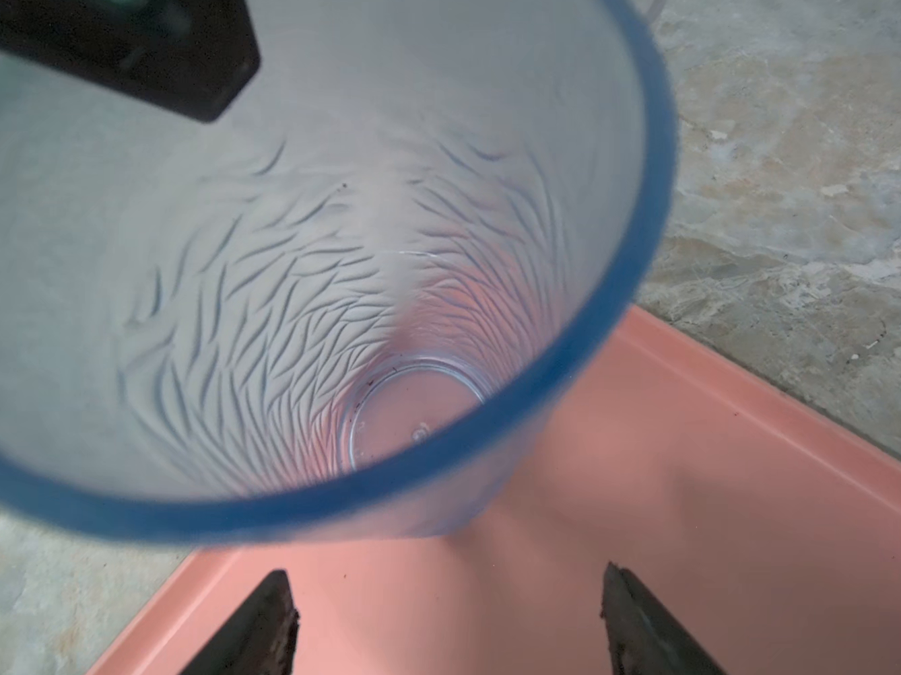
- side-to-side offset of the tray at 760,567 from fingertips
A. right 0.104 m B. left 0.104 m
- A.
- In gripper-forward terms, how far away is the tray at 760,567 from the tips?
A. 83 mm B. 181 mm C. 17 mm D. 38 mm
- D.
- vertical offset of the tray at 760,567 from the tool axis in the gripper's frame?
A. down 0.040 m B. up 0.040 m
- A.
